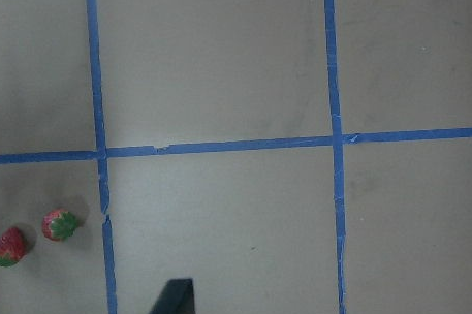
Tell me the distance between the camera and the strawberry @ 59,223.
Options: 470 millimeters | 62 millimeters | 239 millimeters | 121 millimeters
470 millimeters
Sideways, where's the strawberry @ 59,223 compared to the fingertips?
Options: right by 252 millimeters | left by 252 millimeters
left by 252 millimeters
